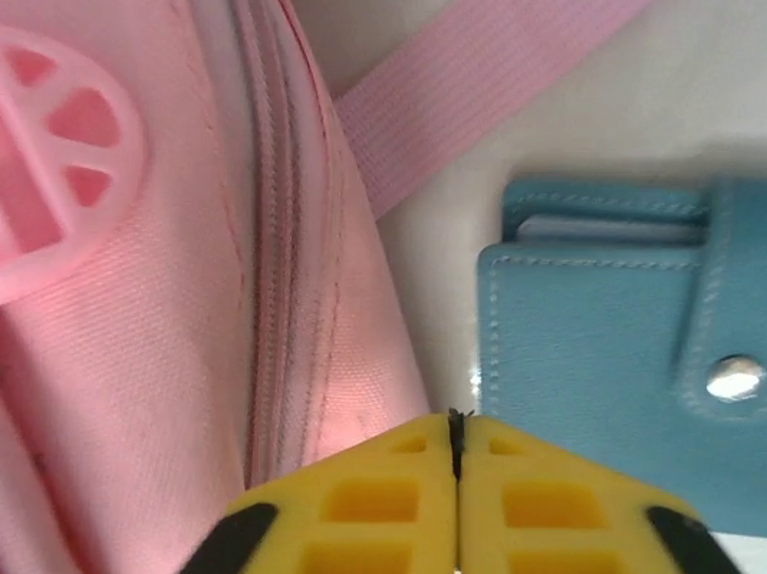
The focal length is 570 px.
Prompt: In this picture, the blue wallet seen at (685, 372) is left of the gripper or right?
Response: right

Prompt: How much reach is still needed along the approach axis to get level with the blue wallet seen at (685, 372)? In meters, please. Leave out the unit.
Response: 0.025

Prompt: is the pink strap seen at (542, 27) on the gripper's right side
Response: yes

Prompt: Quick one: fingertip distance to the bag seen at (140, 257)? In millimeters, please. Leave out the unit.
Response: 57

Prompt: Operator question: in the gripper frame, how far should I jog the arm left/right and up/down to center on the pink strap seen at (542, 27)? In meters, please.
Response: 0.016 to the right, 0.060 up

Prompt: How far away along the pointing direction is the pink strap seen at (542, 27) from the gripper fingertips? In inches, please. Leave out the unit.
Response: 2.0

